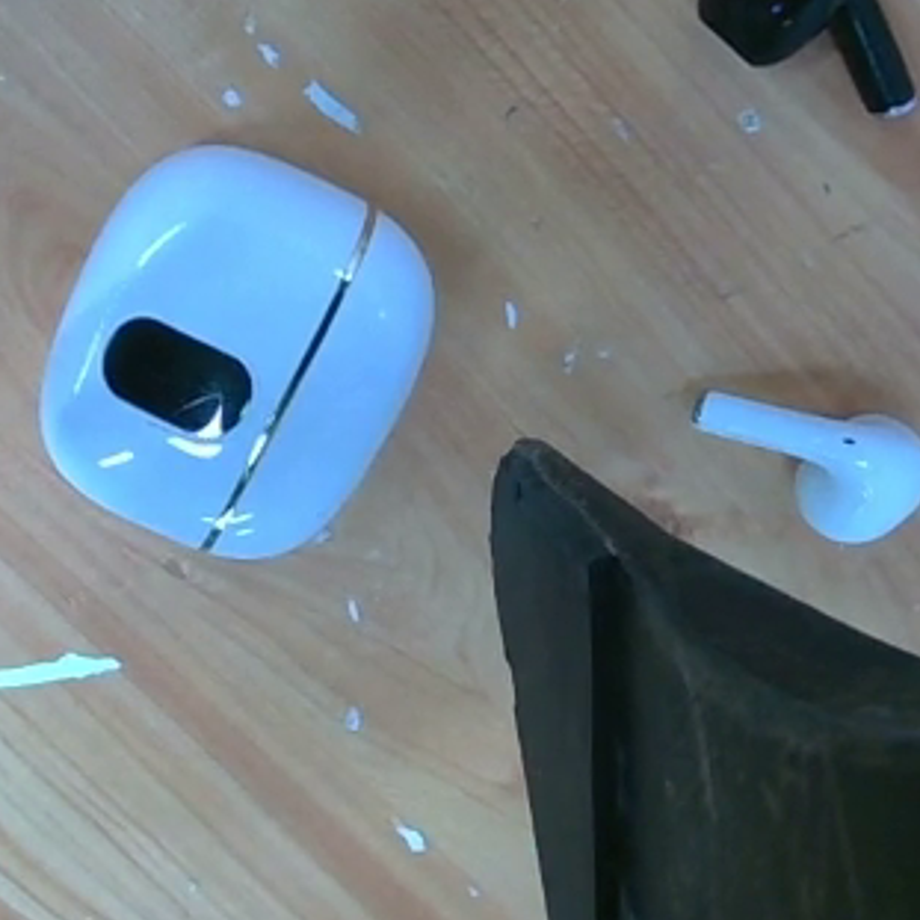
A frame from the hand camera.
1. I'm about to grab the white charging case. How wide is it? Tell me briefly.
1.8in or so.
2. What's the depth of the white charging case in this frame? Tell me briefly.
That's 6.2in.
